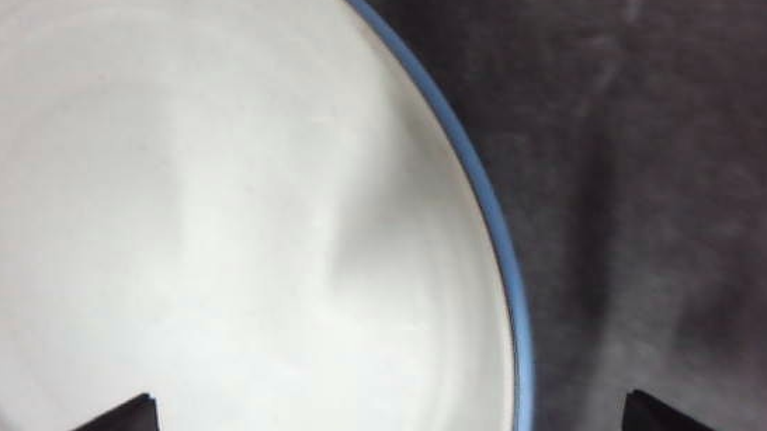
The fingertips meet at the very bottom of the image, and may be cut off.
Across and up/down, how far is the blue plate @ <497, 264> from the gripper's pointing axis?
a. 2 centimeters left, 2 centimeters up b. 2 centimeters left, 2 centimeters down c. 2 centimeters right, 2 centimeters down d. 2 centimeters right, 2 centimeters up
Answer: d
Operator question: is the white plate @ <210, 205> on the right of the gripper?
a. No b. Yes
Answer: a
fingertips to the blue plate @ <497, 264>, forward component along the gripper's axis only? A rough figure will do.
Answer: 3 centimeters.
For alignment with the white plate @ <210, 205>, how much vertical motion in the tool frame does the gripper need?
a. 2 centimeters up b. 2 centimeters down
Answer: a
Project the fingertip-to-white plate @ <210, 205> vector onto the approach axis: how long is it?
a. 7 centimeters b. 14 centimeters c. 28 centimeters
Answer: a
